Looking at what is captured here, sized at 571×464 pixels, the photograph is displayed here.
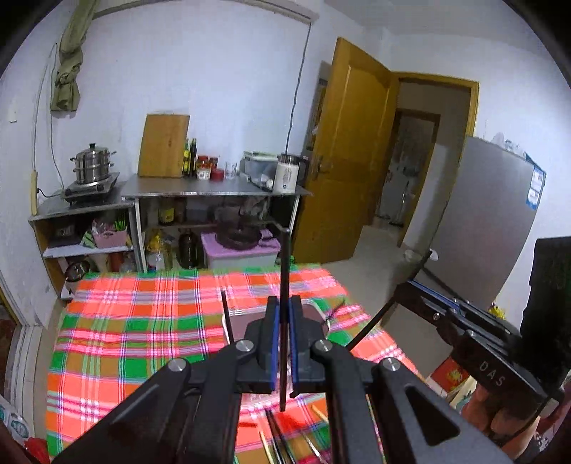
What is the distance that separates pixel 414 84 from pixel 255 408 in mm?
3706

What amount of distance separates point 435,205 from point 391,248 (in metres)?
0.881

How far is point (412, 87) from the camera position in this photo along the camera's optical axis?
213.4cm

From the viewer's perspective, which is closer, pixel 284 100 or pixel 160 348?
pixel 160 348

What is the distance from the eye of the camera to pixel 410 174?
341.5cm

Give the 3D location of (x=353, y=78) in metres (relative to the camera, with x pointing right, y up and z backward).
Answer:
(0.533, 1.242, -1.219)

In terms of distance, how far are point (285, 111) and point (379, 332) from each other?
1661 mm

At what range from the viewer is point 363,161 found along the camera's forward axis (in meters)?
1.685

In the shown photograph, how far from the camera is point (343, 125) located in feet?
4.616

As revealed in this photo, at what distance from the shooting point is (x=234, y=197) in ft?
5.226

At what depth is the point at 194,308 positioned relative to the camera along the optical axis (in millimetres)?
457

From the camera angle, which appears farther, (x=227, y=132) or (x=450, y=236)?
(x=227, y=132)

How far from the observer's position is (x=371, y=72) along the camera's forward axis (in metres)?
1.240

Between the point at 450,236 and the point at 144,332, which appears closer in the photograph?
the point at 144,332

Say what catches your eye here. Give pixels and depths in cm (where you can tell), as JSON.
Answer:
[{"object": "table stand metal shelves", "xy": [214, 193], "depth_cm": 114.2}, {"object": "purple box", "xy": [243, 250], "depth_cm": 143.4}, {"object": "kettle", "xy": [287, 175], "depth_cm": 131.8}, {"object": "dark chopstick", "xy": [284, 264]}, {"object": "tray", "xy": [314, 311], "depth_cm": 33.6}, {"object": "plaid-covered table", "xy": [143, 321], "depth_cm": 37.5}]

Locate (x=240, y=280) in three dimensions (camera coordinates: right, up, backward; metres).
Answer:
(-0.112, -0.093, -0.579)

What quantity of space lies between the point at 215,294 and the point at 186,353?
189 mm

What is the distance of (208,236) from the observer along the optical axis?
151.0 cm
